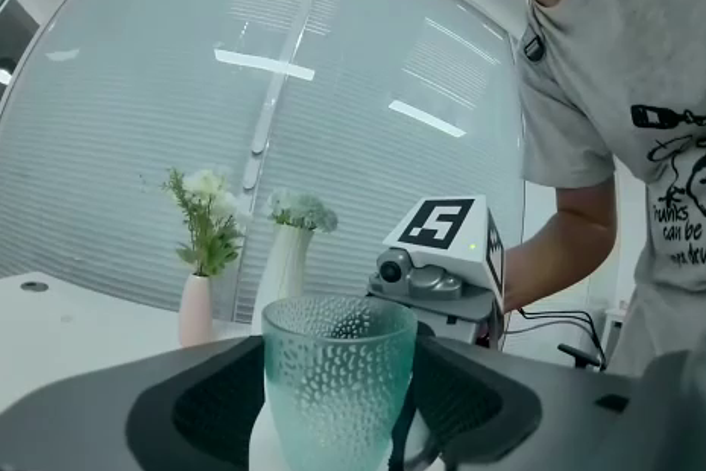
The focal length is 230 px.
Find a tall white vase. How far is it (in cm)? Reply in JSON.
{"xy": [284, 272], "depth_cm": 38.8}
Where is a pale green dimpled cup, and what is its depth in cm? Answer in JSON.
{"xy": [337, 353], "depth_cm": 7.0}
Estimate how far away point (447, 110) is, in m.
0.76
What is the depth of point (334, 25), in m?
0.63
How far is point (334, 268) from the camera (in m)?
0.61
